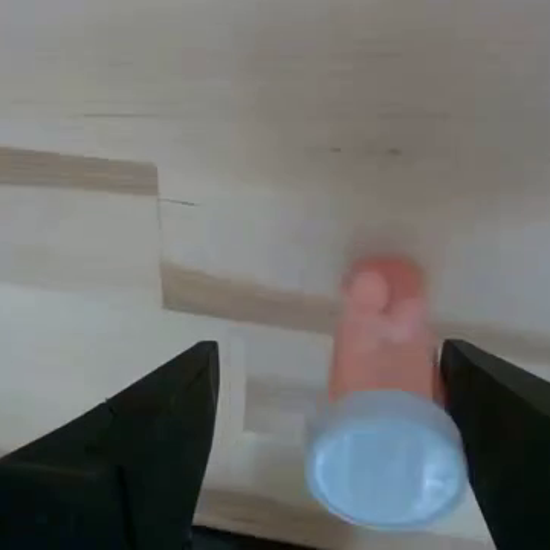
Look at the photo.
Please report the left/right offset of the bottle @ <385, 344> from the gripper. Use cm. right by 1.1 cm
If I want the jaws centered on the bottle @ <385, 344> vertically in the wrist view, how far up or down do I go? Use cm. up by 0.6 cm
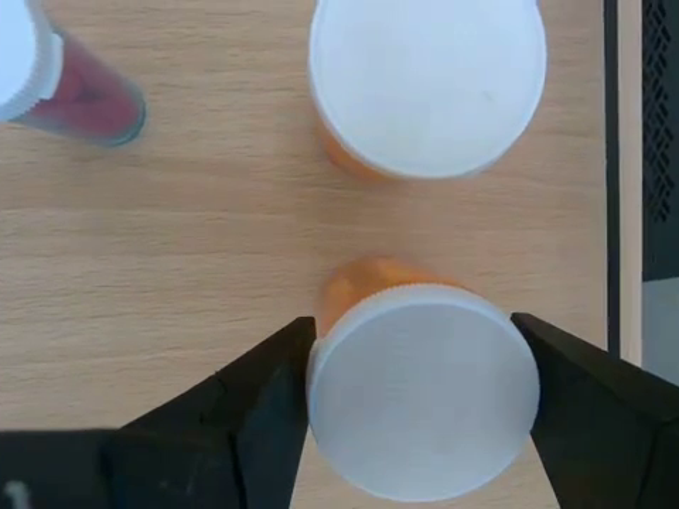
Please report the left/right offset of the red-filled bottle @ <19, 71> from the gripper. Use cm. left by 7.1 cm
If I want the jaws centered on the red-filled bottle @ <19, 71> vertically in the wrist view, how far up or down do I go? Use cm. up by 5.8 cm
